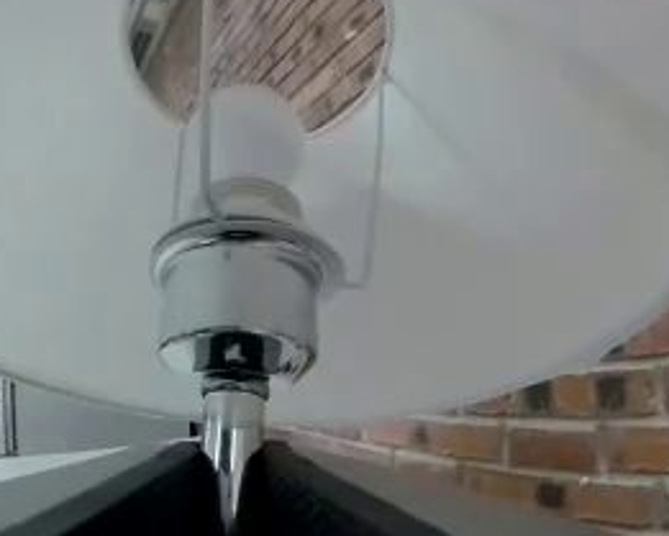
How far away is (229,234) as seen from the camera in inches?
3.90

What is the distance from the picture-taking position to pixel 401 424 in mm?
574

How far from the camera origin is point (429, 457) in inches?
21.05

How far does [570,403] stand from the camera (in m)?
0.40

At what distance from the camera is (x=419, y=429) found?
1.811 feet

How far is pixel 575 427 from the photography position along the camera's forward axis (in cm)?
39.7

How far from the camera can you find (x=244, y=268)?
0.10 metres

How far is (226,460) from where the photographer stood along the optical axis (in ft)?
0.30

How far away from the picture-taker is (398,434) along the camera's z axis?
57.9 cm
